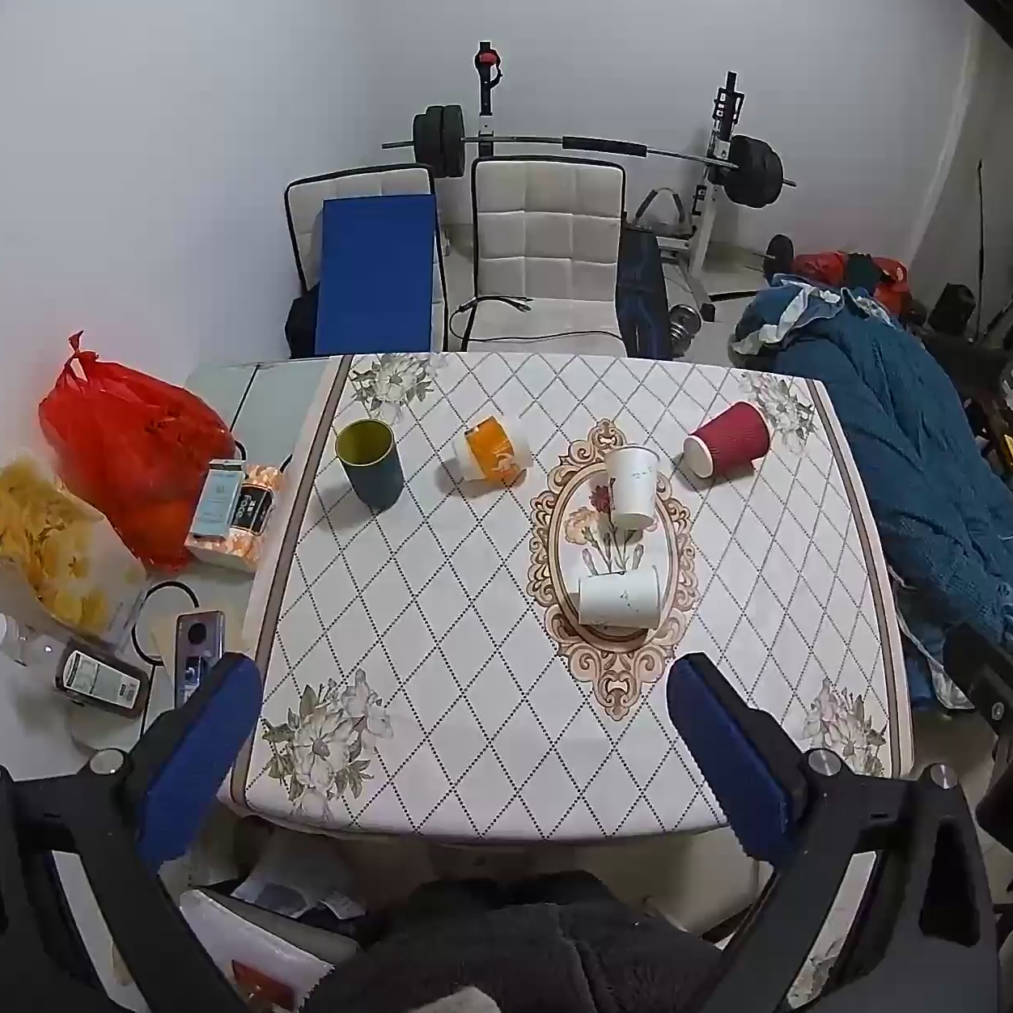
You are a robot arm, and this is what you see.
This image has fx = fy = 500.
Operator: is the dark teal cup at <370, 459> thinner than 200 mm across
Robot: Yes.
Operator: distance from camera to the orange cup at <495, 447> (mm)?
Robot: 602 mm.
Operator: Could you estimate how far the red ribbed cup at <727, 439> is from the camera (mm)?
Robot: 588 mm.
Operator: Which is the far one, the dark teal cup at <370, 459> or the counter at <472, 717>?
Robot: The dark teal cup.
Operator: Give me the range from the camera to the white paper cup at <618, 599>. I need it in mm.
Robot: 501 mm.
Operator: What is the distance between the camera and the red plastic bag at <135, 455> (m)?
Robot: 0.536 m.
